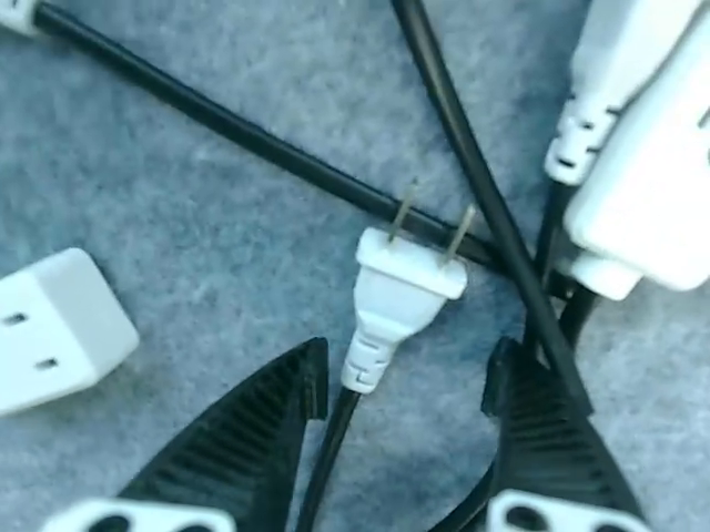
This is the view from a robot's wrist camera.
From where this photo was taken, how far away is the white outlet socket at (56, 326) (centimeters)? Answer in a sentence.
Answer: The camera is separated from the white outlet socket at (56, 326) by 10.8 cm.
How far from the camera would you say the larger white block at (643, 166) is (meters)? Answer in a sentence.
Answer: The estimated depth of the larger white block at (643, 166) from the camera is 0.082 m.
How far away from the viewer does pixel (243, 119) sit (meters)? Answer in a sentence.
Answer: In camera coordinates, pixel (243, 119) has a depth of 0.104 m.
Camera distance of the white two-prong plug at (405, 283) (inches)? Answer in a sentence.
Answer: The white two-prong plug at (405, 283) sits 4.0 in from the camera.
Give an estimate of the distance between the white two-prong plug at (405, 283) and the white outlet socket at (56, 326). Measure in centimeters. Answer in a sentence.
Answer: The actual distance between the white two-prong plug at (405, 283) and the white outlet socket at (56, 326) is close to 7.5 cm.
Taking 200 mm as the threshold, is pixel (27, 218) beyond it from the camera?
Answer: No
